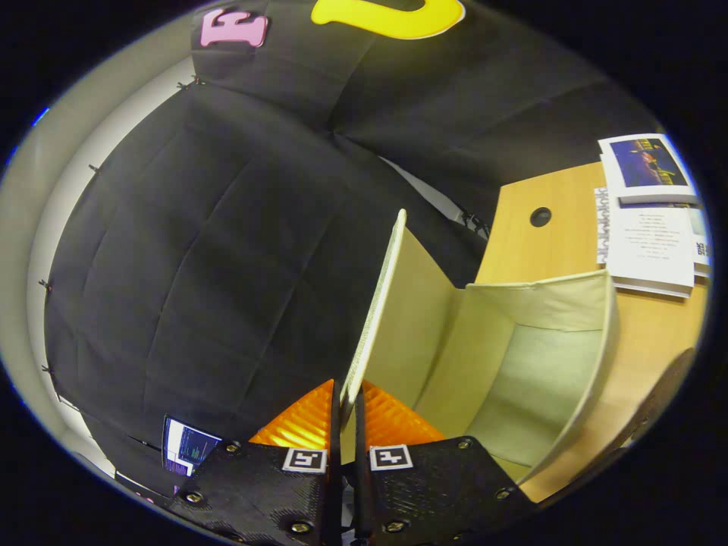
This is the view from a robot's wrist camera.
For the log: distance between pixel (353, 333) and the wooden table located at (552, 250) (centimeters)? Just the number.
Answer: 67.2
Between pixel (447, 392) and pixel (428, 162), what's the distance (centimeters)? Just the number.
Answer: 77.3
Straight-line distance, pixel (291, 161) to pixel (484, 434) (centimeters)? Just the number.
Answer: 96.5
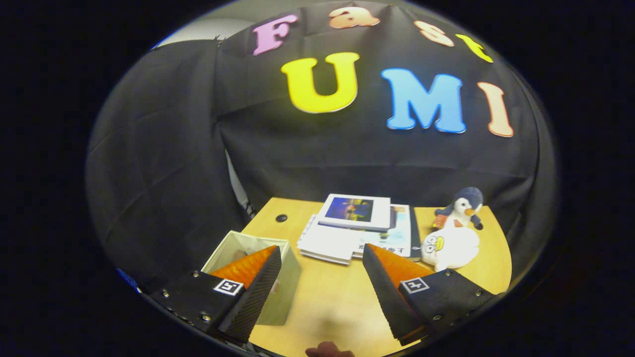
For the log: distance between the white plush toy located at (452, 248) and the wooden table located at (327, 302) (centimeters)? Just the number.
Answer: 37.6
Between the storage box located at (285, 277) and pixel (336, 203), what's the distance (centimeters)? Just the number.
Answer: 35.1
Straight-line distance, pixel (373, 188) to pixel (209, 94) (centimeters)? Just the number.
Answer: 113.1
